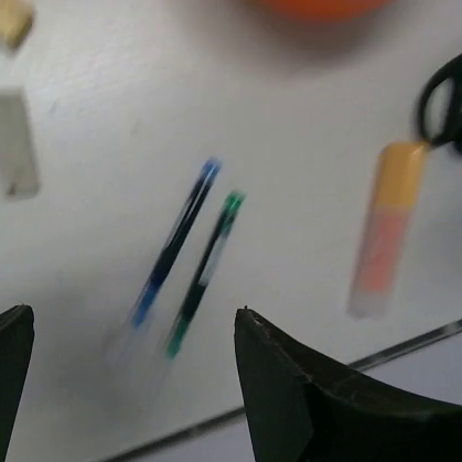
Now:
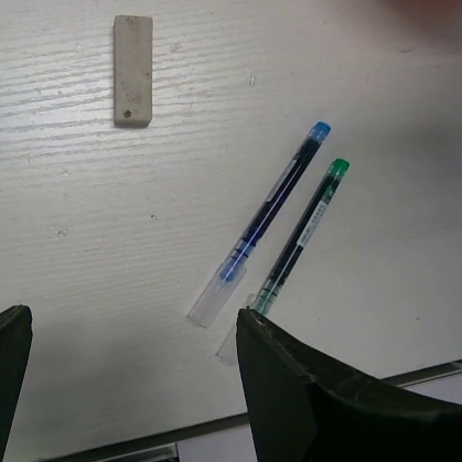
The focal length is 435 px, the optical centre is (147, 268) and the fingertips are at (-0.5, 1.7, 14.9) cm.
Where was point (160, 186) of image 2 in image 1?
[60, 244]
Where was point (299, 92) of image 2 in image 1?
[185, 132]
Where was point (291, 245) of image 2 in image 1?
[196, 281]
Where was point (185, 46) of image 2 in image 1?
[63, 103]
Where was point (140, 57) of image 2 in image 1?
[15, 130]
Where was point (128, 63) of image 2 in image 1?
[5, 138]
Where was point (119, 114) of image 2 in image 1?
[6, 187]
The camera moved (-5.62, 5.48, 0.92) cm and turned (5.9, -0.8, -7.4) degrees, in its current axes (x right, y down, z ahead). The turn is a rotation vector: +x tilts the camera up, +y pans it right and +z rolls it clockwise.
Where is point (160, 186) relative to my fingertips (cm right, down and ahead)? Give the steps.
In image 1: (60, 244)
Lens distortion: small
Corrected for the turn = (60, 244) rotated by (-5.9, 0.8, 7.4) degrees = (67, 278)
Shift in x = 67 − 160 = -93 px
Pixels from centre = 67 − 147 = -80 px
Depth = (focal length × move right − pixels from centre × move ahead) ÷ shift = (435 × (-5.62) − (-80) × 0.92) ÷ (-93) = (-2444.7 − (-73.6)) ÷ (-93) = -2371.1 ÷ (-93) = 25.5 cm
Right of the camera = (x − centre x) × depth ÷ focal length = (160 − 147) × 25.5 ÷ 435 = 0.8 cm
Down from the camera = (y − centre y) × depth ÷ focal length = (186 − 268) × 25.5 ÷ 435 = -4.8 cm
Offset = (right, down, depth) − fingertips = (0.8, -4.8, 25.5) − (-0.5, 1.7, 14.9) = (1.3, -6.5, 10.6) cm
Between the fingers? no
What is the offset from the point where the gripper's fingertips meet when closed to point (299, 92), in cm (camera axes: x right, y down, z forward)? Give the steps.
In image 1: (185, 132)
Lens distortion: small
Corrected for the turn = (185, 132) rotated by (-5.9, 0.8, 7.4) degrees = (204, 186)
Shift in x = 204 − 299 = -95 px
Pixels from centre = 204 − 147 = 57 px
Depth = (focal length × move right − pixels from centre × move ahead) ÷ shift = (435 × (-5.62) − 57 × 0.92) ÷ (-95) = (-2444.7 − 52.44) ÷ (-95) = -2497.14 ÷ (-95) = 26.3 cm
Right of the camera ≈ 9.3 cm
Down from the camera ≈ -10.8 cm
Offset = (right, down, depth) − fingertips = (9.3, -10.8, 26.3) − (-0.5, 1.7, 14.9) = (9.8, -12.5, 11.4) cm
Between the fingers? no
